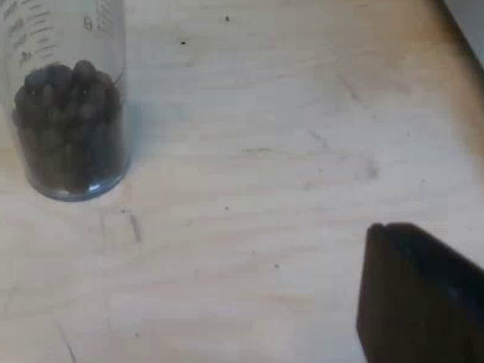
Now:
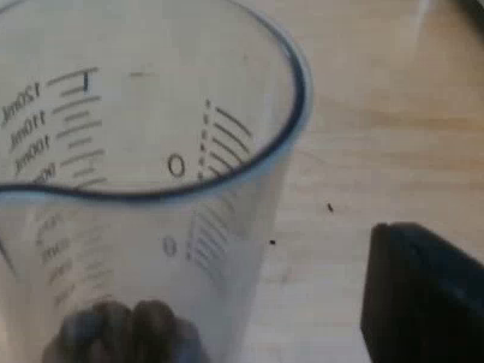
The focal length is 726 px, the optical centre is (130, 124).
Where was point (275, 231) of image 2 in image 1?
[185, 35]
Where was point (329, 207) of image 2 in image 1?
[227, 18]
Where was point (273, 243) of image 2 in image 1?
[183, 43]
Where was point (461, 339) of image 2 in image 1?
on the gripper
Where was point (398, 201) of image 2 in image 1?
[278, 11]
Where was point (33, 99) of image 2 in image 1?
out of view
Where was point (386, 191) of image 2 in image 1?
[271, 6]
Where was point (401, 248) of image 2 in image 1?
on the gripper
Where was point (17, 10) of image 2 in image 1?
out of view
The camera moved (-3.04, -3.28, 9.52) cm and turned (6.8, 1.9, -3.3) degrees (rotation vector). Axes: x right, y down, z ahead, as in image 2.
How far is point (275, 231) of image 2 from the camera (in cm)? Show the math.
Match in image 1: (185, 35)
Lens distortion: small
Corrected for the turn = (185, 35) rotated by (-6.8, -1.9, 3.3) degrees = (163, 124)
Parallax in x = 163 - 275 = -112 px
Pixels from centre = 163 - 130 = 33 px
Depth = (focal length × move right - pixels from centre × move ahead) / parallax = (726 × (-3.04) - 33 × 9.52) / (-112) = (-2207.04 - 314.16) / (-112) = -2521.2 / (-112) = 22.5 cm
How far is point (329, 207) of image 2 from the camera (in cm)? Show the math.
Match in image 1: (227, 18)
Lens distortion: small
Corrected for the turn = (227, 18) rotated by (-6.8, -1.9, 3.3) degrees = (205, 110)
Parallax in x = 205 - 329 = -124 px
Pixels from centre = 205 - 130 = 75 px
Depth = (focal length × move right - pixels from centre × move ahead) / parallax = (726 × (-3.04) - 75 × 9.52) / (-124) = (-2207.04 - 714) / (-124) = -2921.04 / (-124) = 23.6 cm
